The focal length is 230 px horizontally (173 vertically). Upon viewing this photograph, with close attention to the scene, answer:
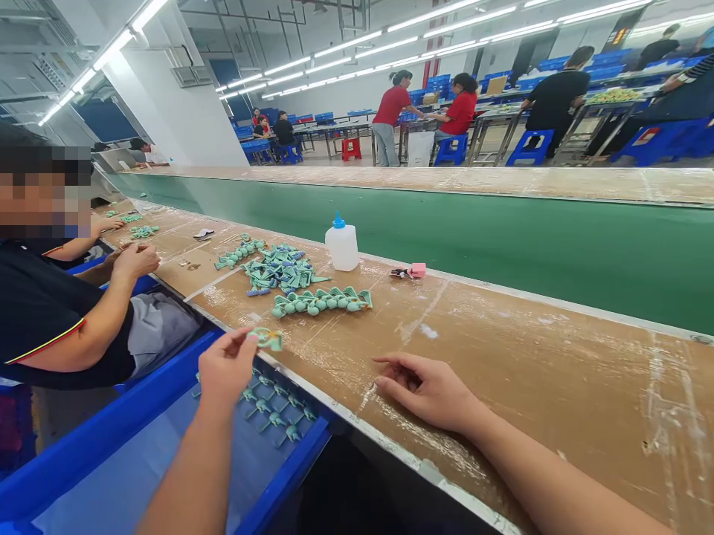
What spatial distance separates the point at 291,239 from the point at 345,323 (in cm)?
48.1

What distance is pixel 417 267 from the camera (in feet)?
1.837

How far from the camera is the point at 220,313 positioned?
527mm

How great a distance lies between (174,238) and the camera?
91.2 centimetres

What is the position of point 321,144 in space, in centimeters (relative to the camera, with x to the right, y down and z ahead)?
(-84.5, -375.9, 536.2)

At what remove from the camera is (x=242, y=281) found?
627 mm

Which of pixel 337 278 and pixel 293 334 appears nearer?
pixel 293 334

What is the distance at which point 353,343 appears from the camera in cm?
44.0

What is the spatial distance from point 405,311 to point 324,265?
0.899ft

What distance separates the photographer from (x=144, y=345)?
582mm

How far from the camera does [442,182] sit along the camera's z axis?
113.8cm

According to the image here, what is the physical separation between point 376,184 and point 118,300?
1156mm

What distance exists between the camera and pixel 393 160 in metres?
3.323

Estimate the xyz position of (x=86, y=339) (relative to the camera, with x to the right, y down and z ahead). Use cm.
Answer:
(-55.6, 19.8, 39.5)

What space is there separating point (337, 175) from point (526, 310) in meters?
1.320

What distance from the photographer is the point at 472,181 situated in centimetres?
110.6

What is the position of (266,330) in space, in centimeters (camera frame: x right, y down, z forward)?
(-15.8, 14.5, 38.5)

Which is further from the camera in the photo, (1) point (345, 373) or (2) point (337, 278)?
(2) point (337, 278)

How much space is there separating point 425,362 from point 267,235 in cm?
75.0

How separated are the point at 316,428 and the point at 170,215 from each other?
4.953 ft
